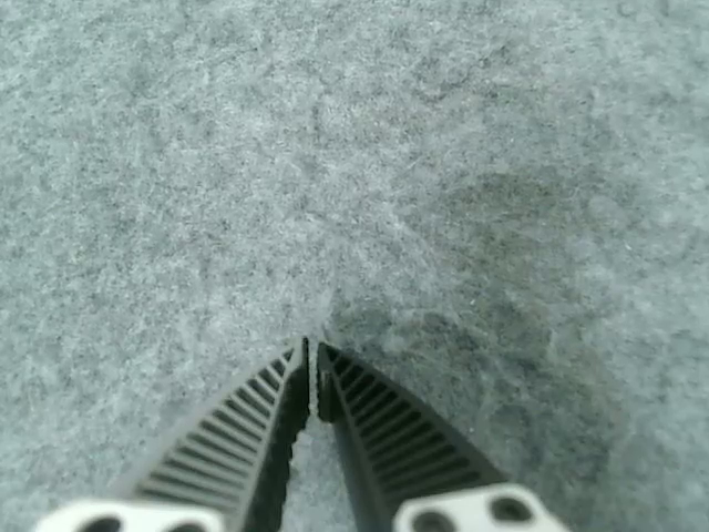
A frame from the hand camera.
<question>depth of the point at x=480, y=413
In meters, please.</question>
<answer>The camera is 0.138m from the point at x=480, y=413.</answer>
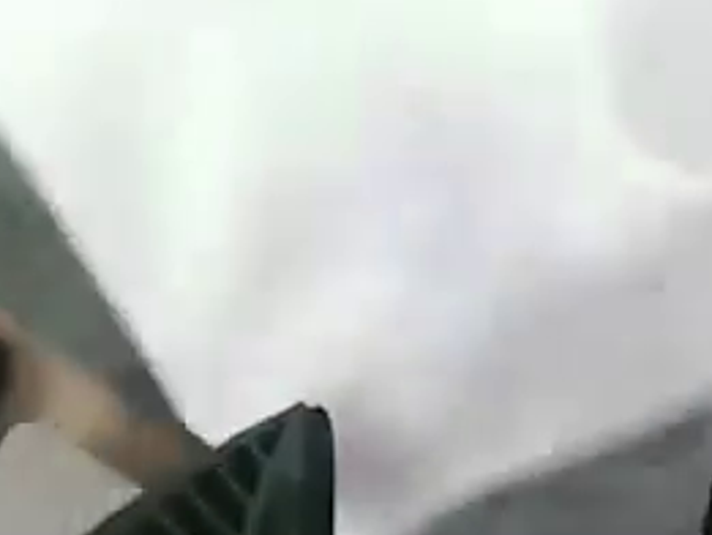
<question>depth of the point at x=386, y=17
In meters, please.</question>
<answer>The camera is 0.186m from the point at x=386, y=17.</answer>
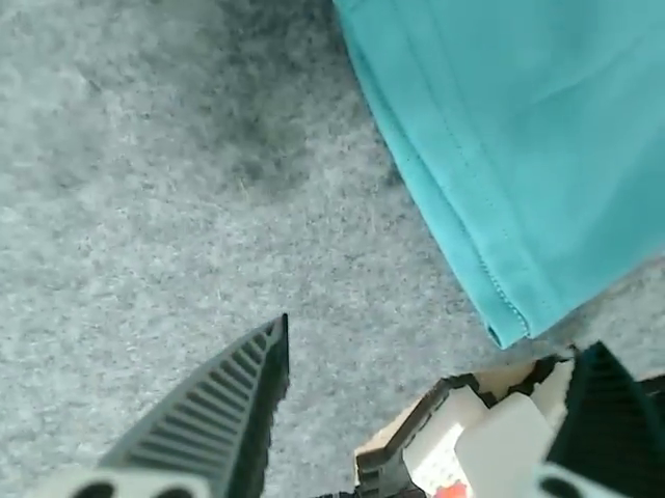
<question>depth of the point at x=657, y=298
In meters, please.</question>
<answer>The camera is 0.218m from the point at x=657, y=298.</answer>
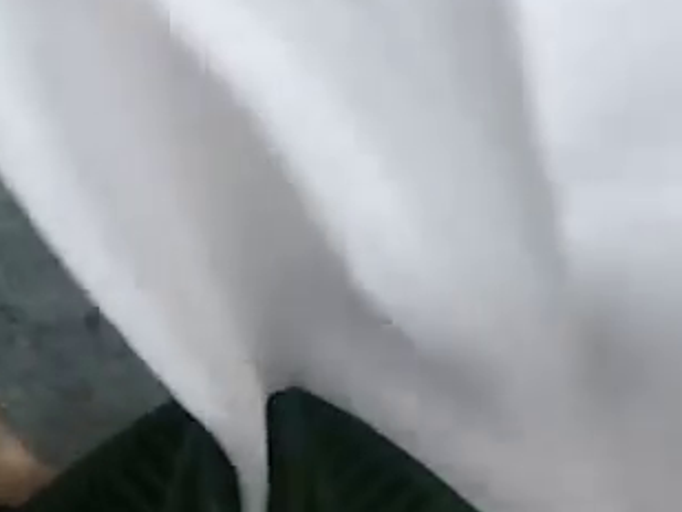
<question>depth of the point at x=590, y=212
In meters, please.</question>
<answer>The camera is 0.105m from the point at x=590, y=212.</answer>
